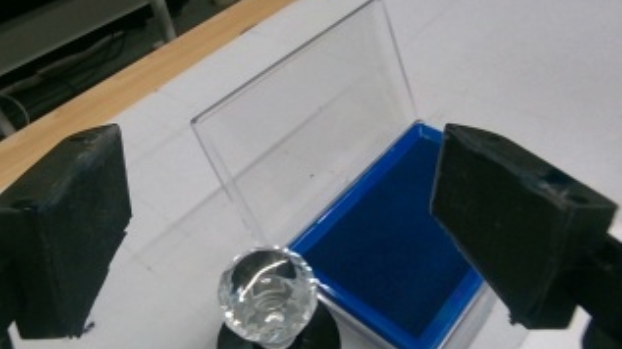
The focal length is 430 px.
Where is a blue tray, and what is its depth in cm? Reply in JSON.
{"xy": [399, 279], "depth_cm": 20.0}
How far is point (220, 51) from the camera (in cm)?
41.0
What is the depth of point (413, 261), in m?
0.21
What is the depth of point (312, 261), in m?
0.21
